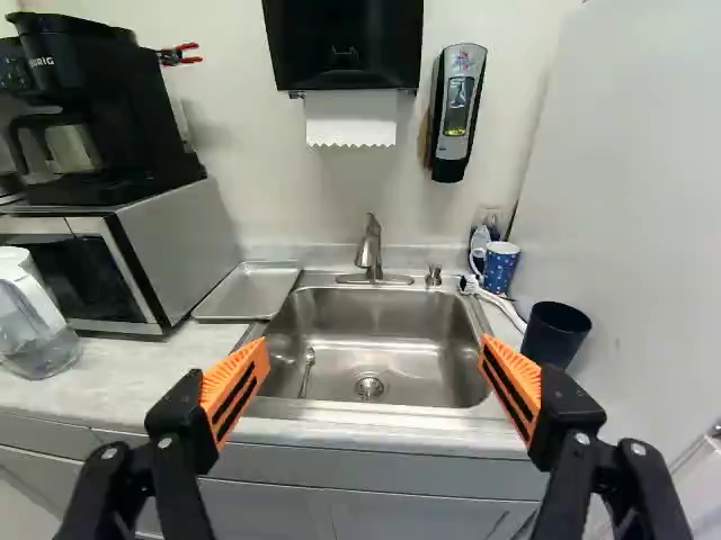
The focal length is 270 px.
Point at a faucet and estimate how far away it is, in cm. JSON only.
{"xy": [368, 248], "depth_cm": 64.3}
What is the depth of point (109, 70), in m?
0.488
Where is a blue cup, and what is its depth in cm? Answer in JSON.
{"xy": [501, 253], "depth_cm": 73.3}
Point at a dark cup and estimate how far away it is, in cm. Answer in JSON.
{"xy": [557, 331], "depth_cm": 42.9}
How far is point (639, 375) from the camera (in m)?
0.369
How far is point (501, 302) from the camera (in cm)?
73.8
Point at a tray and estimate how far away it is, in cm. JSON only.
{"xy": [254, 291], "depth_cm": 81.5}
